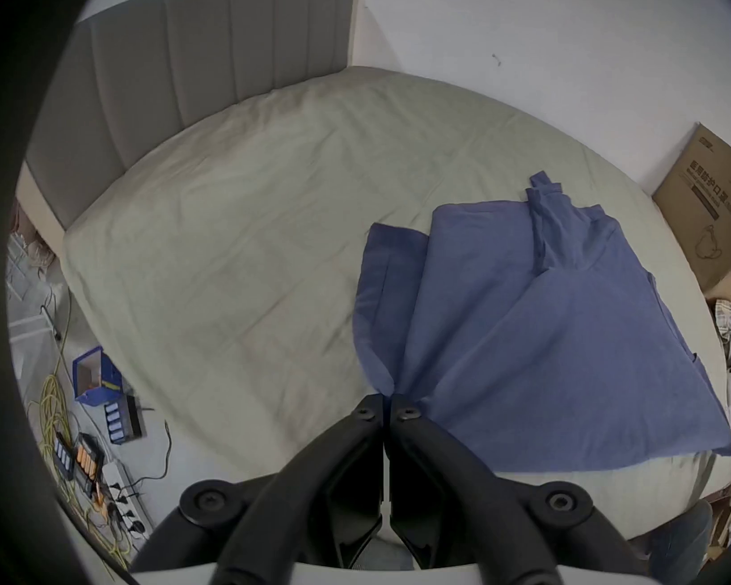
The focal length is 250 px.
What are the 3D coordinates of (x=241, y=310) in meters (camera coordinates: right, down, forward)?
(-0.097, 0.014, 0.183)

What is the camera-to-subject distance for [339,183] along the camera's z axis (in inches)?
10.80

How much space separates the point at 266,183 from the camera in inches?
10.64

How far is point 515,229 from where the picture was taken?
26.1 cm

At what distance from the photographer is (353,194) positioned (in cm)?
26.5

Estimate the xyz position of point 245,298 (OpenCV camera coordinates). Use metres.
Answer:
(-0.096, 0.005, 0.189)

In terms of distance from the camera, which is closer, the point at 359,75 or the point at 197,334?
the point at 197,334

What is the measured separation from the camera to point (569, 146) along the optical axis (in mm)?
544

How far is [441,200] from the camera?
27.3 centimetres

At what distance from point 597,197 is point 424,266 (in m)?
0.507

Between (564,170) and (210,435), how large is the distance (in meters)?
0.711

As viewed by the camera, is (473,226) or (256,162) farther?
(256,162)

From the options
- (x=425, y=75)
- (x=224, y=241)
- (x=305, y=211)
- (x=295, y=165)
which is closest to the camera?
(x=224, y=241)

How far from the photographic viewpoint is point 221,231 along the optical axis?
0.226 metres

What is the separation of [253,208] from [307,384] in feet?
0.627

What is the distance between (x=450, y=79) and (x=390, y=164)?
846mm

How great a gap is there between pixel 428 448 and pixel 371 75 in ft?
3.260

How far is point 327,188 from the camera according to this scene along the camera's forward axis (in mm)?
269

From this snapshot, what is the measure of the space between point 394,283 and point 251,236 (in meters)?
0.141

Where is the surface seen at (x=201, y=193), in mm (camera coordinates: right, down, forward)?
(-207, -121, 260)

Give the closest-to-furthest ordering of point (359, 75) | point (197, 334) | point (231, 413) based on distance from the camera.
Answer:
1. point (231, 413)
2. point (197, 334)
3. point (359, 75)

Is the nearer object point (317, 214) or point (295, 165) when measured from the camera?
point (317, 214)

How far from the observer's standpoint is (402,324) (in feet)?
0.604
